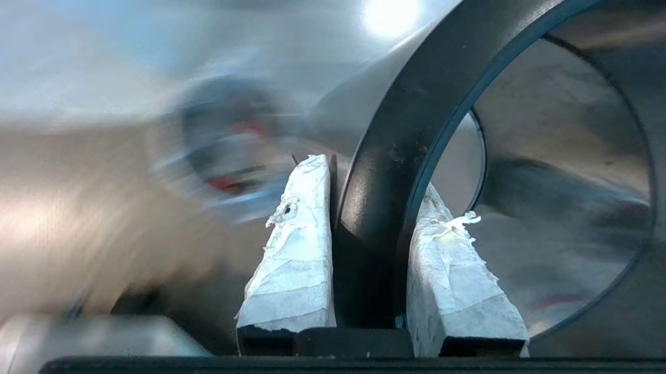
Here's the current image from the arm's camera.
Quick check: how far is pixel x=192, y=61 from pixel x=196, y=245? In m, please. Roughly is fine.
=> approx 0.44 meters
Is it more than 1 meter from the camera to pixel x=118, y=190?
=> no
If I'm looking through this camera, how far away is pixel x=63, y=25? In m, please. Roughly is fine.
=> About 0.78 meters.
